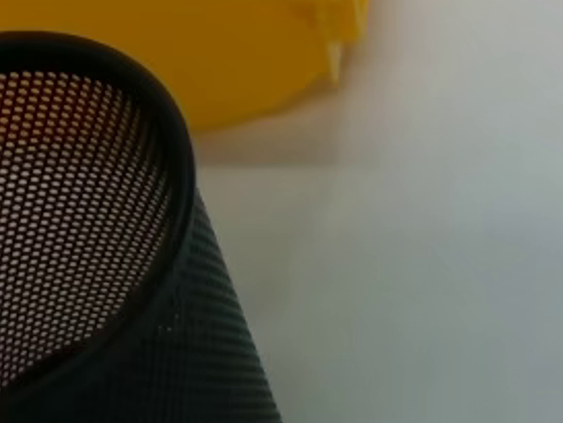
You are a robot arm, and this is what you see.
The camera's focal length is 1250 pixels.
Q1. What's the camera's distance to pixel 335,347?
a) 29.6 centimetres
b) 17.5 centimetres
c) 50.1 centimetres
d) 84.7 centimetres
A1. a

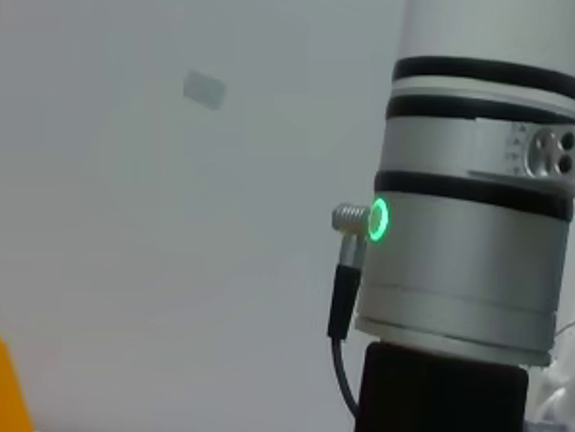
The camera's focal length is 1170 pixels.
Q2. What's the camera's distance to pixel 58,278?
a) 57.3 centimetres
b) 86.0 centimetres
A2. b

